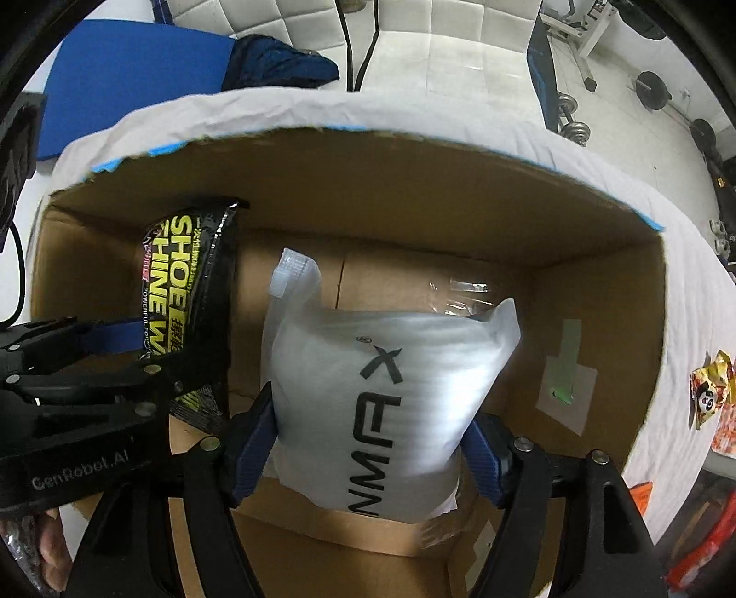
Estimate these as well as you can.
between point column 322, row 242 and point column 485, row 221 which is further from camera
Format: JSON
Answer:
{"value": "point column 322, row 242"}
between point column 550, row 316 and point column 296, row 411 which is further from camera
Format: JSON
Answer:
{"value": "point column 550, row 316"}
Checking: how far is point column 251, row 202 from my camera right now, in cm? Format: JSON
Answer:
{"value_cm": 11.5}
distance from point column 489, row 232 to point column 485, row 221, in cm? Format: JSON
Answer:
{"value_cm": 1.2}
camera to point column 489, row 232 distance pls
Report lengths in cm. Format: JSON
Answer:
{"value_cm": 10.8}
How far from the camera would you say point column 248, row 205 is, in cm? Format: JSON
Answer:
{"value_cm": 11.8}
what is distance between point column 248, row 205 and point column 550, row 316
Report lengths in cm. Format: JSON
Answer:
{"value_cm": 16.4}
